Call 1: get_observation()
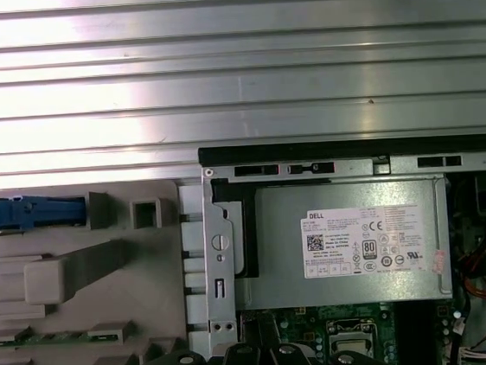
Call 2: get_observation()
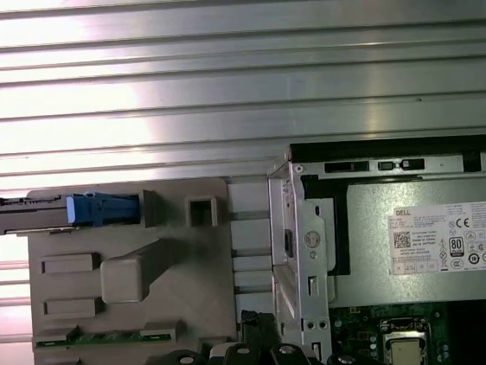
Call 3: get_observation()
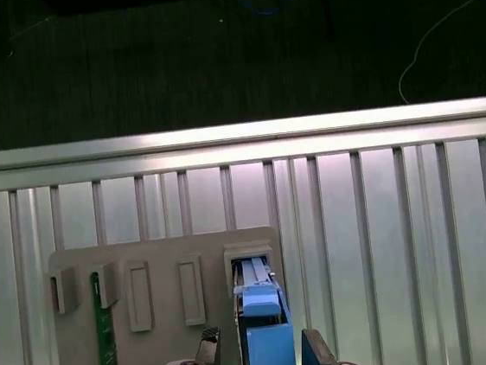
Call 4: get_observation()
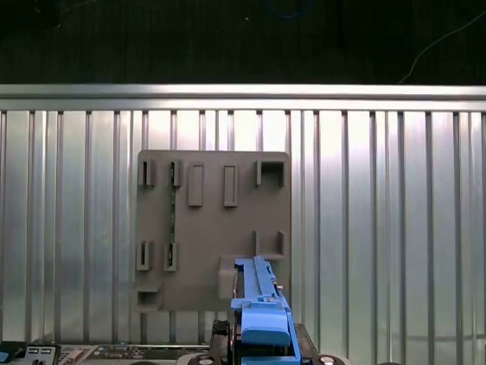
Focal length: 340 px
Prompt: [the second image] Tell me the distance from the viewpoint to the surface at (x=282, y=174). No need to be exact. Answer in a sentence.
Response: The range from the camera to the surface at (x=282, y=174) is 30 cm.

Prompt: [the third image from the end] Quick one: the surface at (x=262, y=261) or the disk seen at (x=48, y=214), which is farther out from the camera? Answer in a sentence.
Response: For the disk seen at (x=48, y=214) versus the surface at (x=262, y=261), the deeper object is the surface at (x=262, y=261).

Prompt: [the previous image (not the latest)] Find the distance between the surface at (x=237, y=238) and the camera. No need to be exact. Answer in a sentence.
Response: The distance between the camera and the surface at (x=237, y=238) comes out to 30 cm.

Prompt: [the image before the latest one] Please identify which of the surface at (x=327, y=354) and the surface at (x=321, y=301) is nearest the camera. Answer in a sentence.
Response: Depth-wise, of the surface at (x=327, y=354) and the surface at (x=321, y=301), the nearer is the surface at (x=327, y=354).

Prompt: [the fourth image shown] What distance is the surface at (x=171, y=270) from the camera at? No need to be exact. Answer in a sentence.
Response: Seen from the camera, the surface at (x=171, y=270) lies at a depth of 44 cm.

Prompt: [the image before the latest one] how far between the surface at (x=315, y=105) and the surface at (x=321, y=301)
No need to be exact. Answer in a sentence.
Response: Going straight from the surface at (x=315, y=105) to the surface at (x=321, y=301) covers 90 cm.

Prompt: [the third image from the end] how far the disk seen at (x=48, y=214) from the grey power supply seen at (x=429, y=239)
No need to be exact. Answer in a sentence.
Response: The distance separating the disk seen at (x=48, y=214) and the grey power supply seen at (x=429, y=239) is roughly 24 cm.

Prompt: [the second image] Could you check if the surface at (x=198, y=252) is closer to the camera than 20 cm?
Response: no

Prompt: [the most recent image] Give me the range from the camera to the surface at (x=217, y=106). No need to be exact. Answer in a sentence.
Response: The camera is separated from the surface at (x=217, y=106) by 48 cm.

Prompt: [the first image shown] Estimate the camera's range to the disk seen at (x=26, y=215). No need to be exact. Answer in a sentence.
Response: The photo places the disk seen at (x=26, y=215) at a depth of 24 cm.

